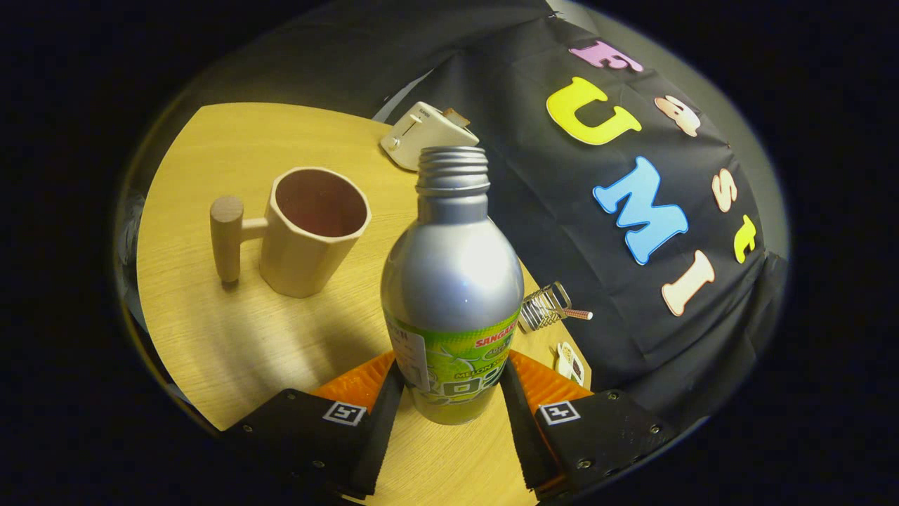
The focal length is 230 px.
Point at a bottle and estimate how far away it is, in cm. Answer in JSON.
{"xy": [453, 282], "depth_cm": 7.7}
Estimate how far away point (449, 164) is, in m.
0.07
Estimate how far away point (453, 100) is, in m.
0.74
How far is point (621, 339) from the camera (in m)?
0.64
